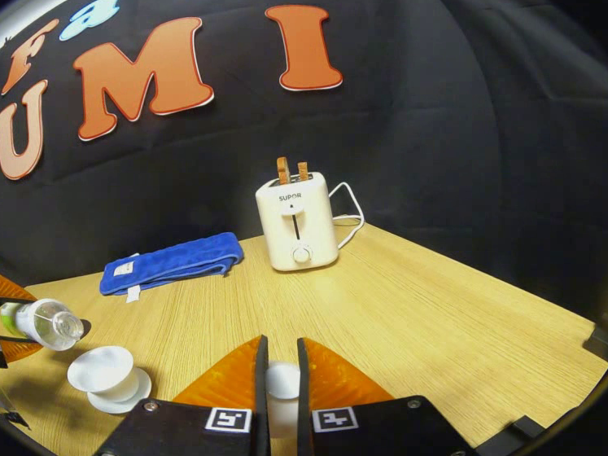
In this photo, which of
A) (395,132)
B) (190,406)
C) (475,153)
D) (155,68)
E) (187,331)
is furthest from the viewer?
(395,132)

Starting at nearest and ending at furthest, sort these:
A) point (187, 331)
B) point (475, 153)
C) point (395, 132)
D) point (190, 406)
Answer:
1. point (190, 406)
2. point (187, 331)
3. point (475, 153)
4. point (395, 132)

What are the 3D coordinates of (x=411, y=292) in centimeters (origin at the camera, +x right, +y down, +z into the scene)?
(14.5, 9.7, 31.9)

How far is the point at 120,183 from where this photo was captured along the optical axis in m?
0.55

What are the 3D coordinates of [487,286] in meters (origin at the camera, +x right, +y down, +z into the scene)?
(0.247, 0.087, 0.277)

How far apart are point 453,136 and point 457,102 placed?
0.11 metres

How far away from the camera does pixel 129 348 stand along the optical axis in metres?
0.27

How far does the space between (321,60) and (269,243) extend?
55.2cm

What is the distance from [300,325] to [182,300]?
0.25 m

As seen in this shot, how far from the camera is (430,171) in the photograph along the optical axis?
2.175ft

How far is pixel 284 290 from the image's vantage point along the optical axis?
41.1 centimetres

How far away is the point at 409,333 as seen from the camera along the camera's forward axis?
240 mm

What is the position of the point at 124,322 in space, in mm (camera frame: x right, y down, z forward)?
(-308, 190, 348)

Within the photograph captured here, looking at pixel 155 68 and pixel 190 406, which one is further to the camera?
pixel 155 68

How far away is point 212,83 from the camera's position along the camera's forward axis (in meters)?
0.52

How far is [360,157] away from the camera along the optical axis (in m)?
0.70

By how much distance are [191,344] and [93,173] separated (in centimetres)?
57.9

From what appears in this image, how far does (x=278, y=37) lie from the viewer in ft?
1.65

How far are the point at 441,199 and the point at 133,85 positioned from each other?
903mm

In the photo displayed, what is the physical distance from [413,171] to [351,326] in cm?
58.2

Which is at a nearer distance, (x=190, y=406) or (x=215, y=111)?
(x=190, y=406)

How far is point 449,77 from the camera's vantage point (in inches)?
20.10
